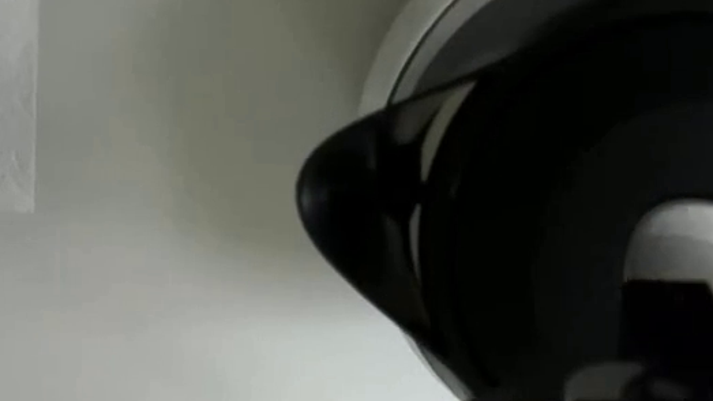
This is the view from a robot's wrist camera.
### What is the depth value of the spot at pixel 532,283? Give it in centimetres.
19.0 centimetres

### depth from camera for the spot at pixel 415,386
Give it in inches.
16.9 inches

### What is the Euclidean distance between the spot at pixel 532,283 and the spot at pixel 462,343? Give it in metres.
0.019 metres

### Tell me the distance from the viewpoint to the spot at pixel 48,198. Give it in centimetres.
43.6 centimetres

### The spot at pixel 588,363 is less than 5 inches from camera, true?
no

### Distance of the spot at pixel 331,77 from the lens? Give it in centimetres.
41.0 centimetres

